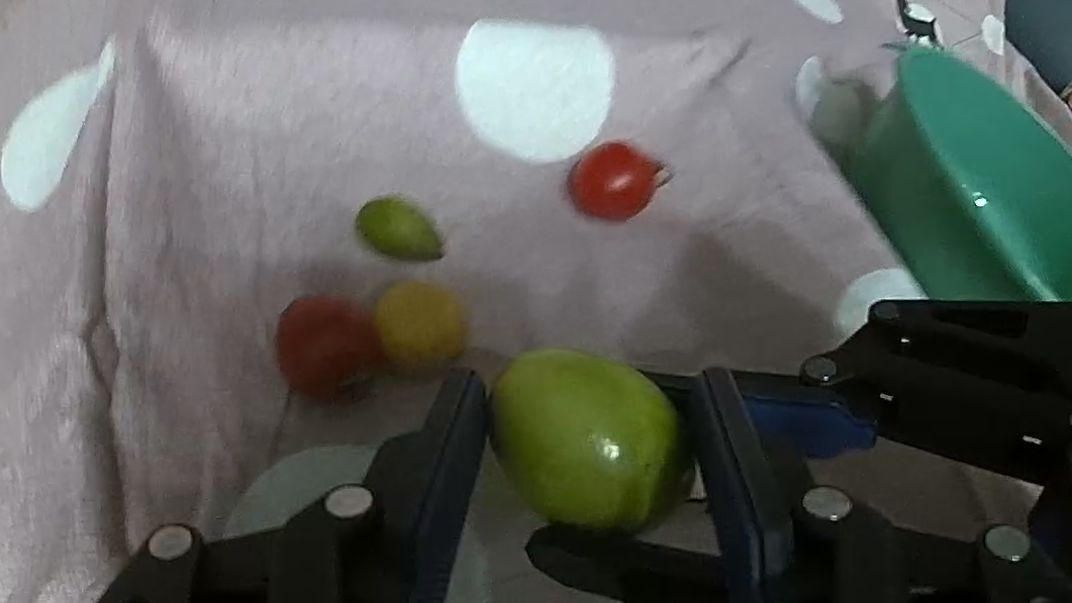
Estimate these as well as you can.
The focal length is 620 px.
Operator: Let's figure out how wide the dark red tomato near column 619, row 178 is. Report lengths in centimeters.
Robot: About 3.0 cm.
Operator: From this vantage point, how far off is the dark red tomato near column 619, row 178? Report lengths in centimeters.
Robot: About 22.2 cm.
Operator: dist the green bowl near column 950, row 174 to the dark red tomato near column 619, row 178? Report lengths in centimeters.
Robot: About 12.8 cm.
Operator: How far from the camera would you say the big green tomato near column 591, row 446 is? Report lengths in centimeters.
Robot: About 10.5 cm.
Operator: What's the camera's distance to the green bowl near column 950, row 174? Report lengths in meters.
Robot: About 0.210 m.
